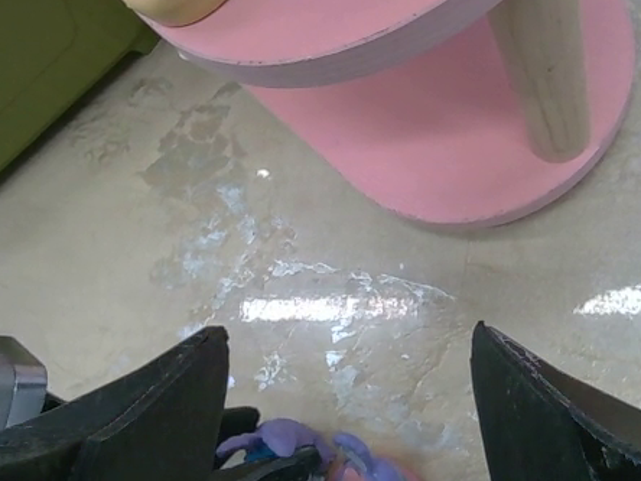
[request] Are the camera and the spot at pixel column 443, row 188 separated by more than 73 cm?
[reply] no
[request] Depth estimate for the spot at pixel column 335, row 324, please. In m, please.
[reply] Around 0.352 m.
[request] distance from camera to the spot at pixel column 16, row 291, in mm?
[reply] Depth: 498 mm.
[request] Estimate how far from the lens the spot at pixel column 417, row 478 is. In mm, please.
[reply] About 304 mm.
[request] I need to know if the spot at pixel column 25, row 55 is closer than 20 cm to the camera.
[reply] no
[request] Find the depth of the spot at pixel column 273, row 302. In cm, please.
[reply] It's about 37.7 cm away.
